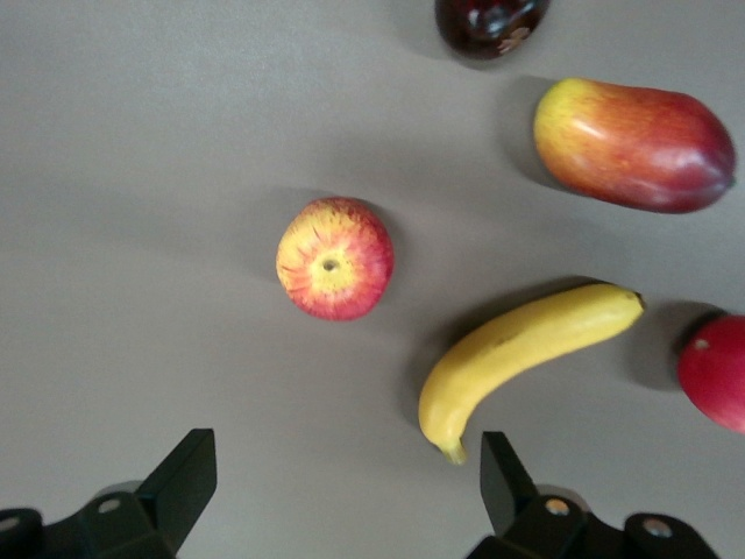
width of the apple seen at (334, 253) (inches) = 2.6
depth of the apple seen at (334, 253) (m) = 0.262
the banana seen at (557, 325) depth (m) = 0.304
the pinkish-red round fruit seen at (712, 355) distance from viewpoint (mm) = 299
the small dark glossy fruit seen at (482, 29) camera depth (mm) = 235
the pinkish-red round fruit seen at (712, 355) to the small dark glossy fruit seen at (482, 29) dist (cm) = 25.6
